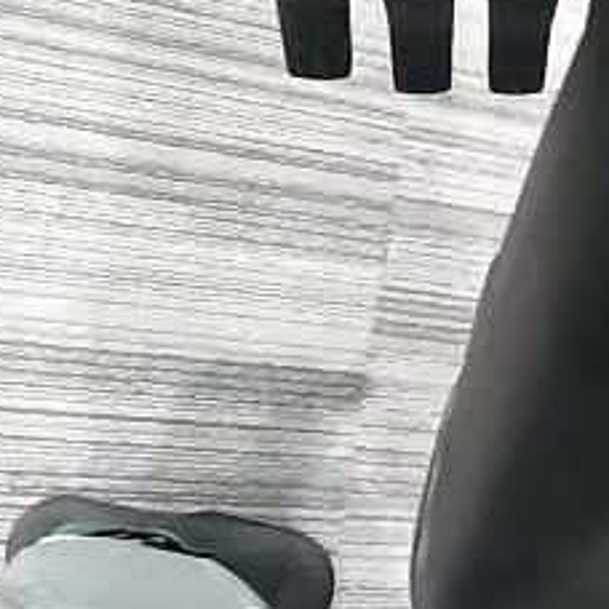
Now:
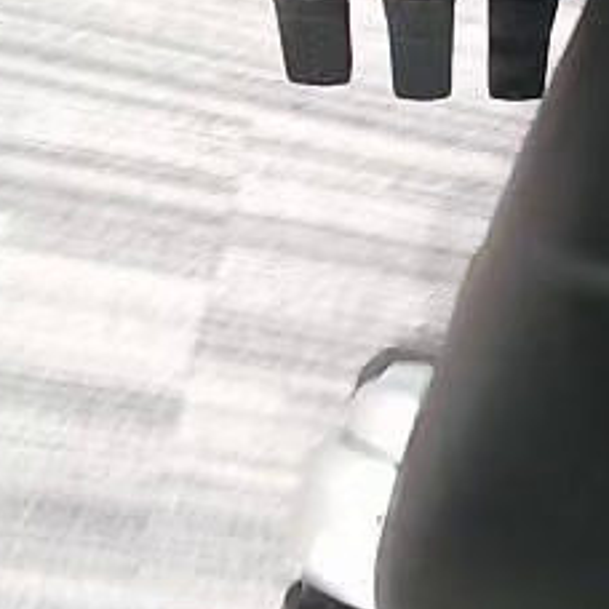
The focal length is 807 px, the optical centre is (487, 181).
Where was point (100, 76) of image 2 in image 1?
[259, 65]
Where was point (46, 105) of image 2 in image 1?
[209, 95]
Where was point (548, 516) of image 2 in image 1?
on the gripper
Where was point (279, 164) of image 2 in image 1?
[436, 149]
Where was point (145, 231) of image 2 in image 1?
[318, 216]
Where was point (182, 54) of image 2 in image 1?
hidden
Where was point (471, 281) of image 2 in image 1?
on the gripper
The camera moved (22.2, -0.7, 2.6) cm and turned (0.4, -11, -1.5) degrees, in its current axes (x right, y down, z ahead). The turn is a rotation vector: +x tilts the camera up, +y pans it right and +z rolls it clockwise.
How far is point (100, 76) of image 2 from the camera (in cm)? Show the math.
Same point in image 1: (259, 65)
Lens distortion: small
Without the rotation = (259, 65) rotated by (-0.4, 11, 1.5) degrees = (423, 71)
Parallax in x = 423 − 100 = 323 px
Pixels from centre = 423 − 487 = -64 px
Depth = (focal length × move right − pixels from centre × move ahead) / parallax = (807 × 22.2 − (-64) × 2.6) / 323 = (17915.4 − (-166.4)) / 323 = 18081.8 / 323 = 56.0 cm
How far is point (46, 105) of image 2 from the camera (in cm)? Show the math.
Same point in image 1: (209, 95)
Lens distortion: small
Without the rotation = (209, 95) rotated by (-0.4, 11, 1.5) degrees = (376, 100)
Parallax in x = 376 − 46 = 330 px
Pixels from centre = 376 − 487 = -111 px
Depth = (focal length × move right − pixels from centre × move ahead) / parallax = (807 × 22.2 − (-111) × 2.6) / 330 = (17915.4 − (-288.6)) / 330 = 18204 / 330 = 55.2 cm
